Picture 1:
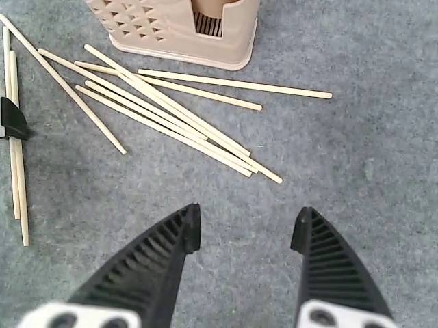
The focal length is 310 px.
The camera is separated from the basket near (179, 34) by 0.27 meters.
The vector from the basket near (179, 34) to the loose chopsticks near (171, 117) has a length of 0.08 meters.
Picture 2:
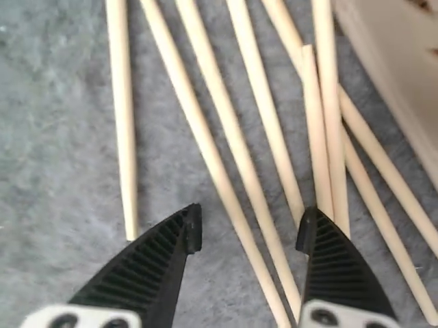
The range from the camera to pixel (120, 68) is 0.10 meters.
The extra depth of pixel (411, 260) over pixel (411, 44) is 0.05 meters.
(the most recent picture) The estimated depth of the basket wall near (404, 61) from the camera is 0.10 meters.
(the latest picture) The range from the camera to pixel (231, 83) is 0.10 meters.
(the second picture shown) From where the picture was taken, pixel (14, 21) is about 0.09 meters away.
